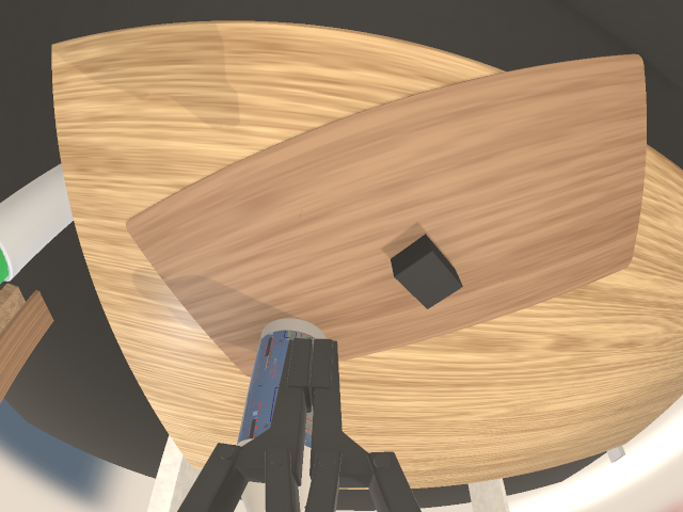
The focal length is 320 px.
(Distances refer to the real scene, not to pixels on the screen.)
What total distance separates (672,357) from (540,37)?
0.868 meters

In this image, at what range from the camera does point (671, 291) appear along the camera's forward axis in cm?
28.4

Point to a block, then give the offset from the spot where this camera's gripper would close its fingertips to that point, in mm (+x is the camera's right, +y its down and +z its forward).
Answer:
(425,272), offset (71, -26, 109)

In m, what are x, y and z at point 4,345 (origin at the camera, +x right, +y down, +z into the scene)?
(-1.640, 0.434, 0.918)

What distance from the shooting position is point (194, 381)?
365 mm

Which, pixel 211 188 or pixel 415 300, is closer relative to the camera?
pixel 211 188

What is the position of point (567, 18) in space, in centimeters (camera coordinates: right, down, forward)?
(65.0, -68.4, 59.1)

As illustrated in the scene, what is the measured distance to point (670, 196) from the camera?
0.684 ft

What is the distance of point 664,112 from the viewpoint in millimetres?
688

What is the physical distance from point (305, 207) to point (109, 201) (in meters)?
0.172

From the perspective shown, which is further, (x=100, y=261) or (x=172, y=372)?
(x=172, y=372)

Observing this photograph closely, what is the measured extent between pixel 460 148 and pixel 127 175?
249mm

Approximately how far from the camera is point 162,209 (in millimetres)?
227

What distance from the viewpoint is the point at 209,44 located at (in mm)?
163

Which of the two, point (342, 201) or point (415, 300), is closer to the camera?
point (342, 201)

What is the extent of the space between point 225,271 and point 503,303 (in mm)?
255

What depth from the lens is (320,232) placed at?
0.239 m

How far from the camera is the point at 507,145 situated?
197 millimetres
